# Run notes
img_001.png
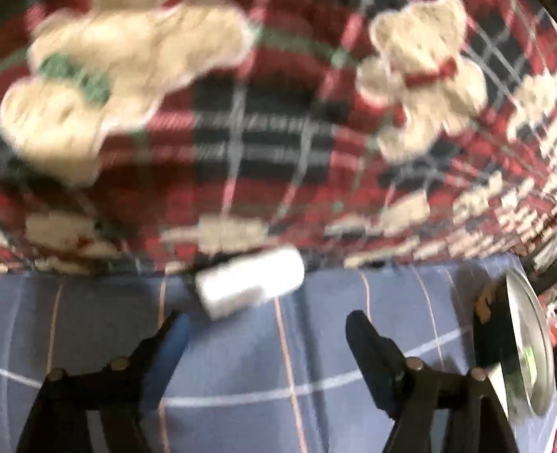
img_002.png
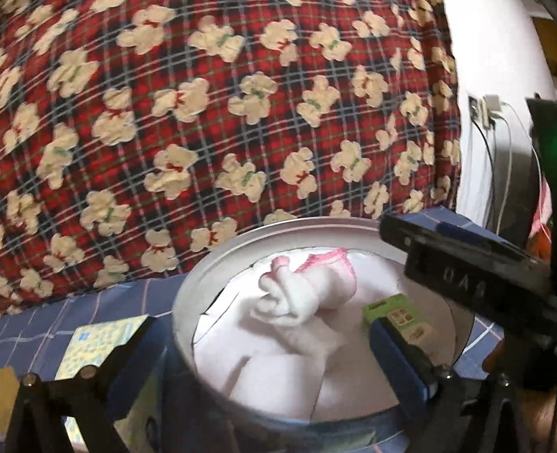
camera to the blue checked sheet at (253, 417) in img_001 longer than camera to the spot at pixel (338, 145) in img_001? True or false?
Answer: true
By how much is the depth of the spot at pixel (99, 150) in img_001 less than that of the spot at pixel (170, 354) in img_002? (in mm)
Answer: 135 millimeters
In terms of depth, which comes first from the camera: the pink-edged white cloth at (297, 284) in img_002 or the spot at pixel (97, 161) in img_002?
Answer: the pink-edged white cloth at (297, 284) in img_002
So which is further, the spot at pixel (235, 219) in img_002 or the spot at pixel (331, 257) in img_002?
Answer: the spot at pixel (235, 219) in img_002
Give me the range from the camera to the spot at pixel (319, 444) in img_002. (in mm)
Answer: 101 millimeters
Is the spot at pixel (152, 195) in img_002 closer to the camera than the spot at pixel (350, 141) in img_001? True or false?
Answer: false
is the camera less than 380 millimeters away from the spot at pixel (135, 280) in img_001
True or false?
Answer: true
